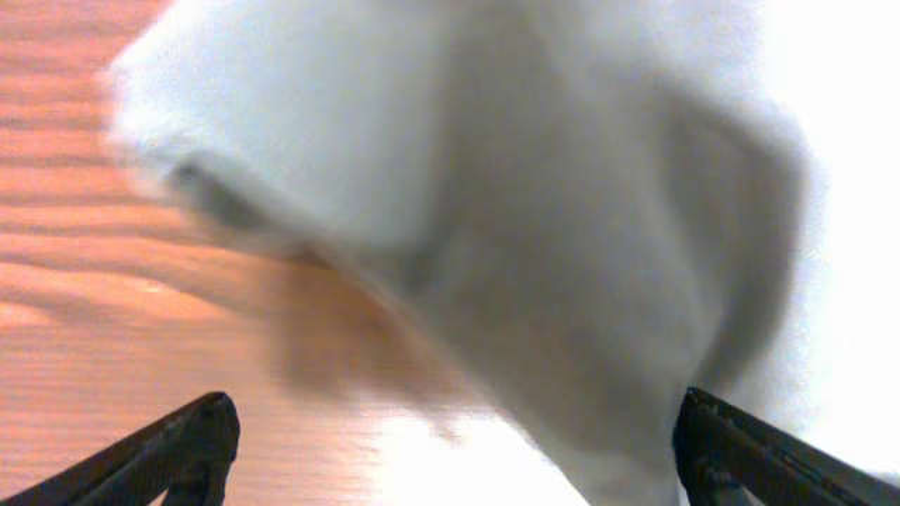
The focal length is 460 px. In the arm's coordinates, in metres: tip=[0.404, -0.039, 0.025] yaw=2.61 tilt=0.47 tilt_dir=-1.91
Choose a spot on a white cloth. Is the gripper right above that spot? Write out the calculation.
White cloth: pixel (557, 160)
Spot straight below the gripper: (461, 370)
Offset right in the image ≈ 0.027 m
Offset up in the image ≈ 0.060 m
Image right, in the arm's axes = (cos(yaw), sin(yaw)) = (cos(2.61), sin(2.61)) = (-0.862, 0.507)
Image up, in the arm's axes = (-sin(yaw), cos(yaw)) = (-0.507, -0.862)
Move = offset right · image right + offset up · image up = 0.027 · (-0.862, 0.507) + 0.060 · (-0.507, -0.862) = (-0.054, -0.038) m
New position = tip + move = (0.404, -0.039) + (-0.054, -0.038) = (0.350, -0.077) m
Length of the move = √((-0.054)² + (-0.038)²) = 0.066 m
Lined up (within 0.02 m)? 0.066 ≥ 0.02, so no
